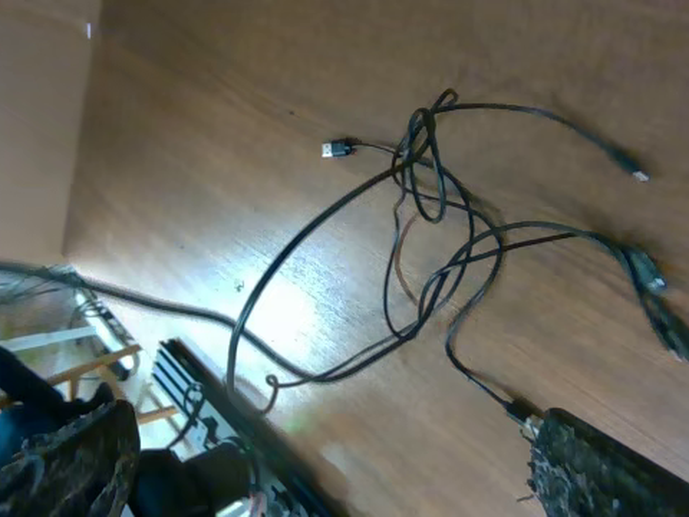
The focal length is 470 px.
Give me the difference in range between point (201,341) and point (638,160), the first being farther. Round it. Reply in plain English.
The front-to-back separation from point (638,160) back to point (201,341) is 0.29 meters.
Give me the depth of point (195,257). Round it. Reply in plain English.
The camera is separated from point (195,257) by 0.58 meters.
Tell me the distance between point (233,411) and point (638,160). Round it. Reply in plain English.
As the crow flies, point (233,411) to point (638,160) is 0.47 meters.
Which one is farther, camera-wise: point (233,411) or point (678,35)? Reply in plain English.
Of point (233,411) and point (678,35), the one sitting further away is point (233,411).
